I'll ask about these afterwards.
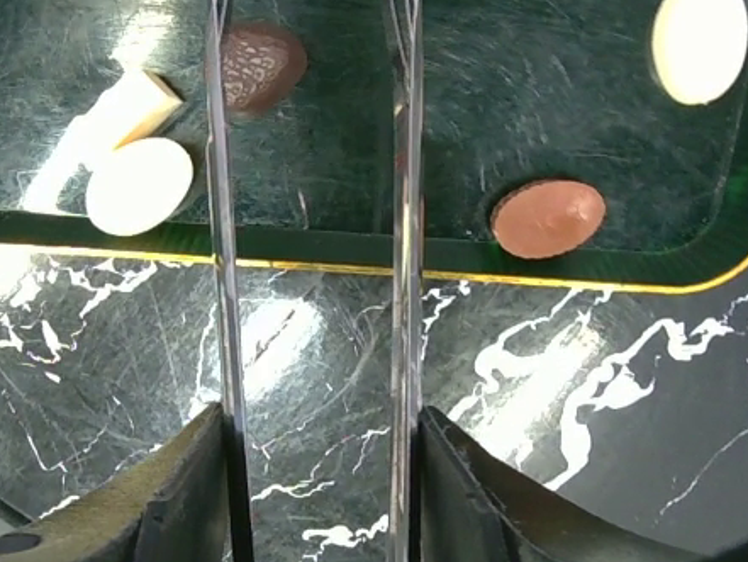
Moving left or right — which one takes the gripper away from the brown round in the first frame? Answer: left
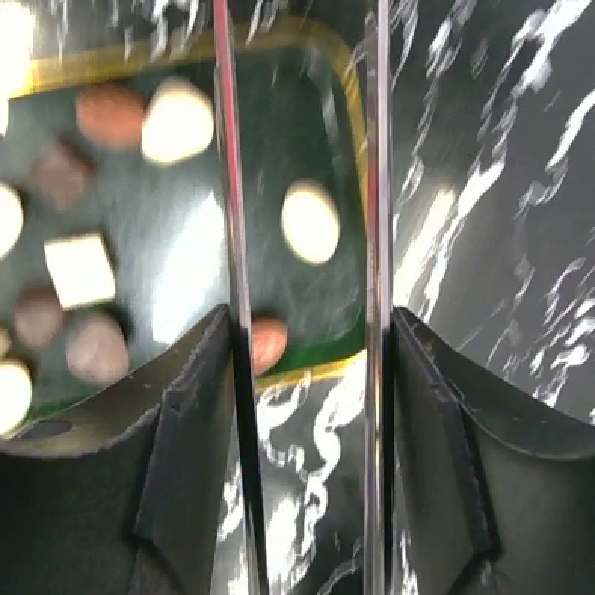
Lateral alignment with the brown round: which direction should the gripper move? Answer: left
